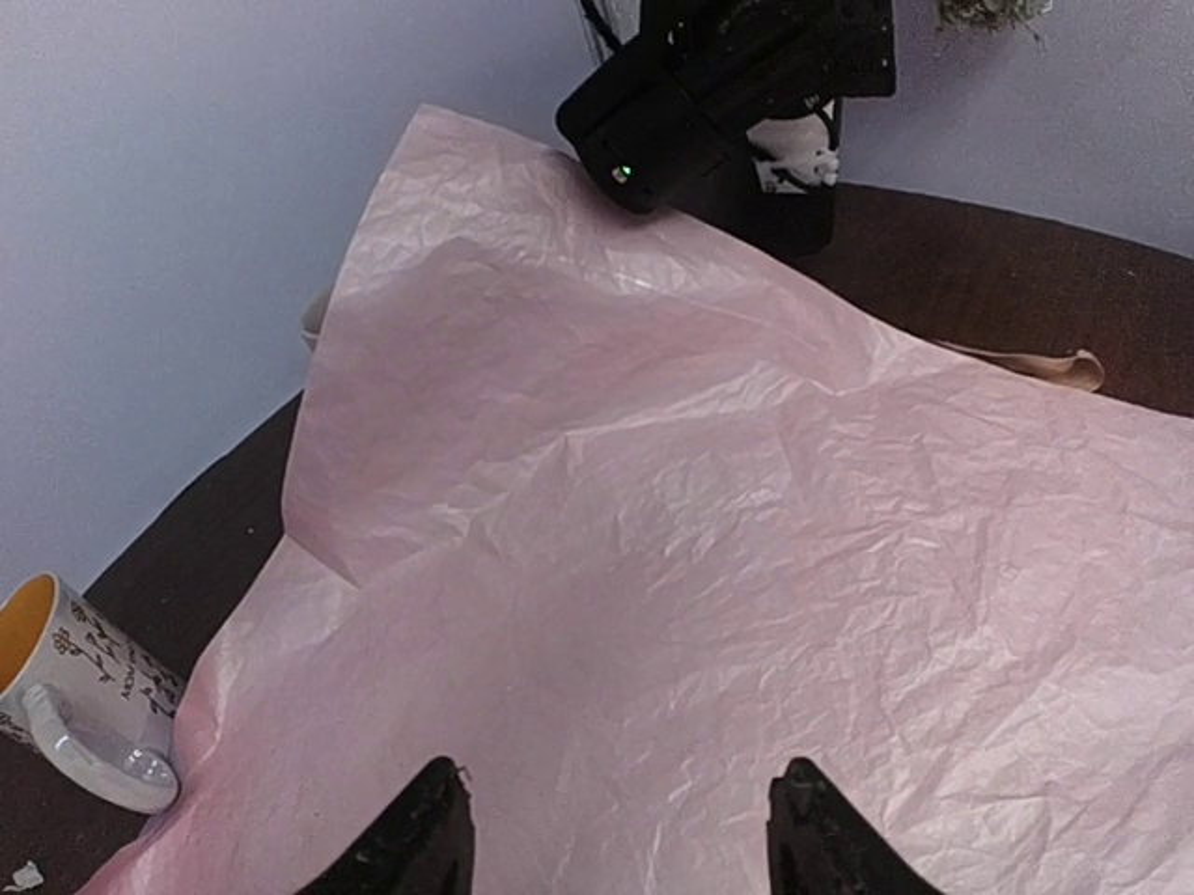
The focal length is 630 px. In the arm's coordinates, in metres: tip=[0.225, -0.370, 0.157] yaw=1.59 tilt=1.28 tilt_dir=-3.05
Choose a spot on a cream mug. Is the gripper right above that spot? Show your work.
Cream mug: at (88, 700)
Where the gripper would land: below the image
Error right in the image ≈ -0.276 m
Error up in the image ≈ 0.050 m
Image right, in the arm's axes = (cos(yaw), sin(yaw)) = (cos(1.59), sin(1.59)) = (-0.019, 1.000)
Image up, in the arm's axes = (-sin(yaw), cos(yaw)) = (-1.000, -0.019)
Move = error right × image right + error up × image up = -0.276 × (-0.019, 1.000) + 0.050 × (-1.000, -0.019) = (-0.045, -0.277) m
Target = tip + move = (0.225, -0.370) + (-0.045, -0.277) = (0.180, -0.647) m
Length of the move = √((-0.045)² + (-0.277)²) = 0.281 m
Lined up (within 0.02 m)? 0.281 ≥ 0.02, so no
